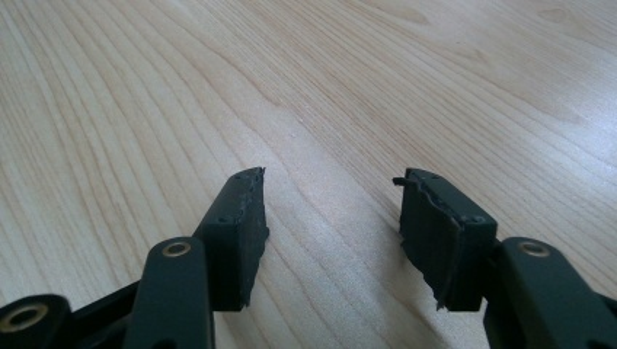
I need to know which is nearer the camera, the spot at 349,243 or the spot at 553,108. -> the spot at 349,243
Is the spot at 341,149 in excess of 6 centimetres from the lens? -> yep
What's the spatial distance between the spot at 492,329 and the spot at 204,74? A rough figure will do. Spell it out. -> fourteen centimetres
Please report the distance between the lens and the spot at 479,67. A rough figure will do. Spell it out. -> fifteen centimetres
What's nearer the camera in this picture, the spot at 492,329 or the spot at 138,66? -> the spot at 492,329
